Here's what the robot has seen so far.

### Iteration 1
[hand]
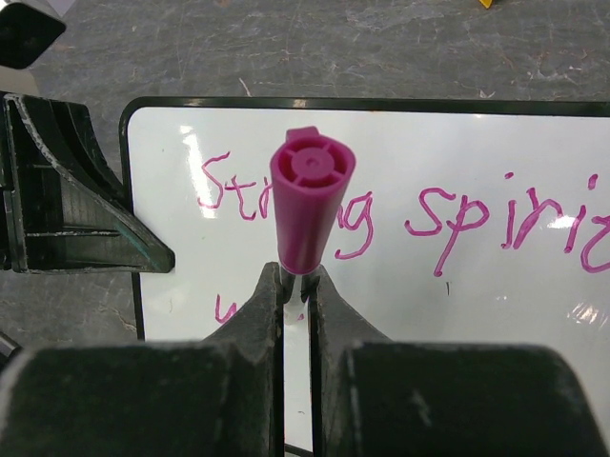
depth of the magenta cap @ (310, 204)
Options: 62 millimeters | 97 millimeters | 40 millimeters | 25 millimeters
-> 62 millimeters
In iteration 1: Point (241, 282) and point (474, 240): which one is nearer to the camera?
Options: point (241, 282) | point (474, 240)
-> point (474, 240)

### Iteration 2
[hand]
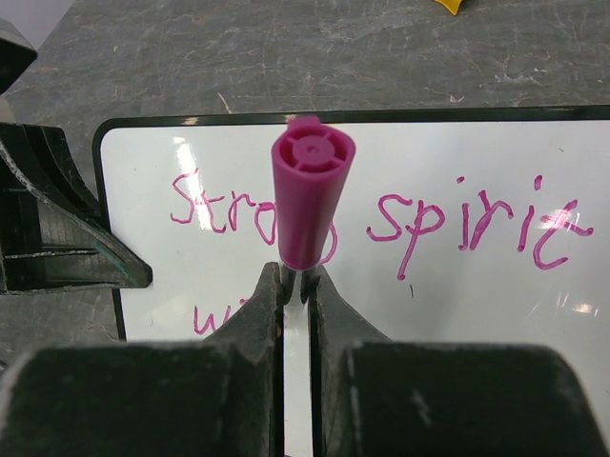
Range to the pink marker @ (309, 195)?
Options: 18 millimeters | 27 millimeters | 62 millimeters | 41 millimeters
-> 62 millimeters
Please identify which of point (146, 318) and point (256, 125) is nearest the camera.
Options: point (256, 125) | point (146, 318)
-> point (256, 125)
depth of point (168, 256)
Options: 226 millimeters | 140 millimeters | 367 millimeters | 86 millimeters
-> 226 millimeters
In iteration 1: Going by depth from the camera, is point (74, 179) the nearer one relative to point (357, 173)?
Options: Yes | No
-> No
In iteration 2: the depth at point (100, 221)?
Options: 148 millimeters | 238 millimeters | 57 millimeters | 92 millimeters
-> 238 millimeters

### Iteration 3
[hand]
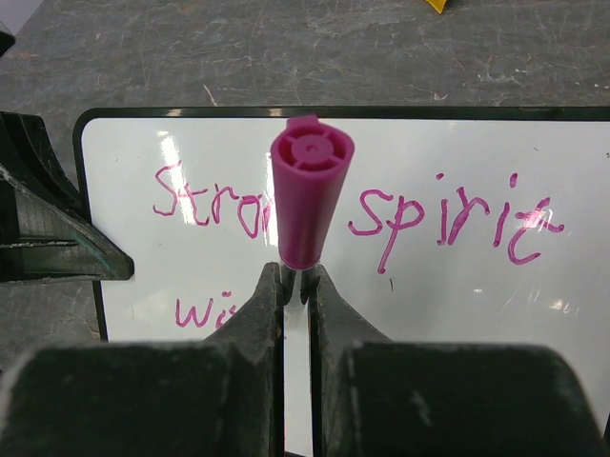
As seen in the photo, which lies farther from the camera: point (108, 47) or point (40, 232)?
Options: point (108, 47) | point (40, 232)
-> point (108, 47)

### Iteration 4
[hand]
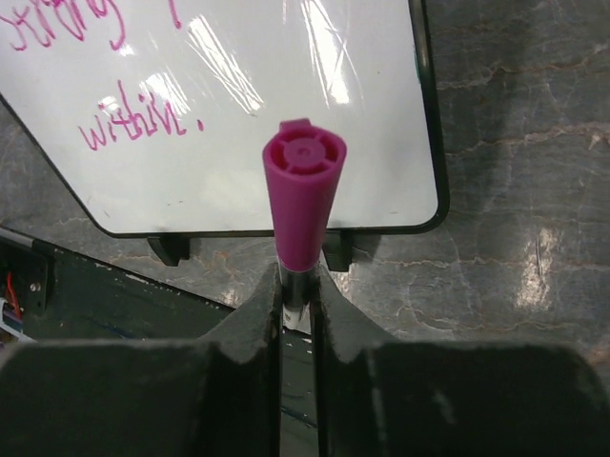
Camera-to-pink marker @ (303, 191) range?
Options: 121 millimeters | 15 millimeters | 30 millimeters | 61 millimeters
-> 61 millimeters
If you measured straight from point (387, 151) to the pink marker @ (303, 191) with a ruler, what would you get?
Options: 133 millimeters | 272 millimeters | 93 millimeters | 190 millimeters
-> 133 millimeters
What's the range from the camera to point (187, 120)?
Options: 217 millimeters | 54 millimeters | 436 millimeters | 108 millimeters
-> 217 millimeters
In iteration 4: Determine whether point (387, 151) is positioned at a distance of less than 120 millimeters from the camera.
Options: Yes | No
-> No
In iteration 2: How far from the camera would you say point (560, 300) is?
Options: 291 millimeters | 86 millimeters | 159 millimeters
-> 159 millimeters
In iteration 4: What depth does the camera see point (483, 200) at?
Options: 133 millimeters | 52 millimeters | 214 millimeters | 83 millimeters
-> 214 millimeters
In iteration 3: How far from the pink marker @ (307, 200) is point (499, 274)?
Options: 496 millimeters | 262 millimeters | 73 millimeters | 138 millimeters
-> 138 millimeters
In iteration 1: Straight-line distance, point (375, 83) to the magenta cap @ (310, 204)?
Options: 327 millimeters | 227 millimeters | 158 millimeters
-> 327 millimeters
